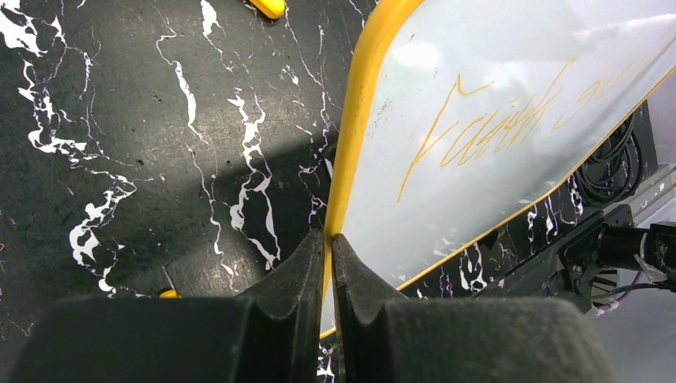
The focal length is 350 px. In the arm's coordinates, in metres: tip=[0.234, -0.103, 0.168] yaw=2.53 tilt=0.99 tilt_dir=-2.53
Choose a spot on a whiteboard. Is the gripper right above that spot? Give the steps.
Whiteboard: pixel (503, 83)
Going straight down, the gripper lands at: (241, 220)
Gap right in the picture ≈ 0.049 m
Gap up in the picture ≈ 0.060 m
Picture right, in the arm's axes = (cos(yaw), sin(yaw)) = (cos(2.53), sin(2.53)) = (-0.819, 0.574)
Picture up, in the arm's axes = (-sin(yaw), cos(yaw)) = (-0.574, -0.819)
Move = gap right × picture right + gap up × picture up = 0.049 × (-0.819, 0.574) + 0.060 × (-0.574, -0.819) = (-0.075, -0.021) m
Target = tip + move = (0.234, -0.103) + (-0.075, -0.021) = (0.159, -0.124) m
Distance to move = √((-0.075)² + (-0.021)²) = 0.078 m
Lined up (within 0.02 m)? 0.078 ≥ 0.02, so no
